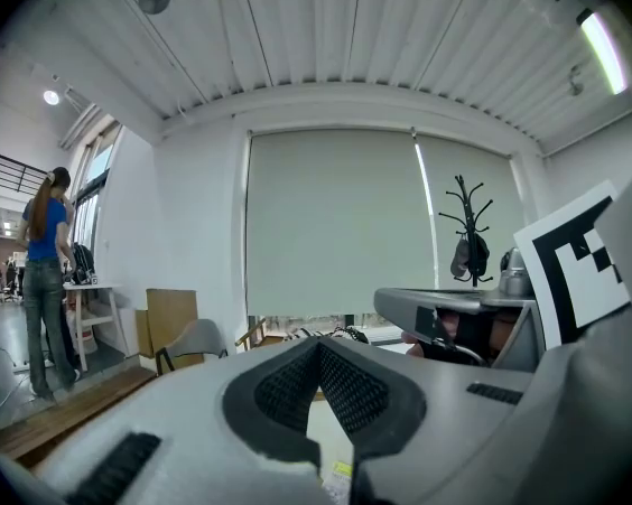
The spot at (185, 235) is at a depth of 128.7 cm.
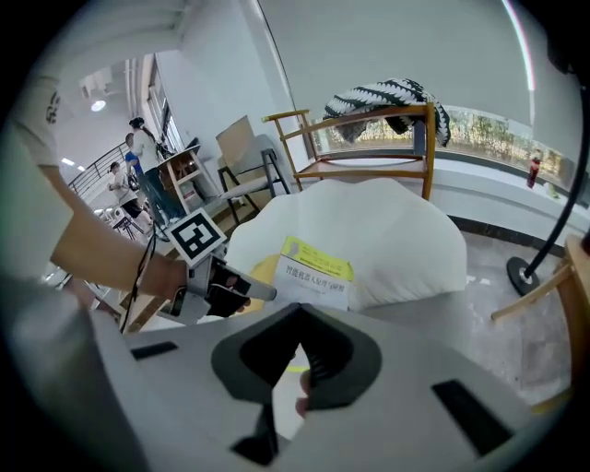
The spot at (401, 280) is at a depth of 28.5 cm.
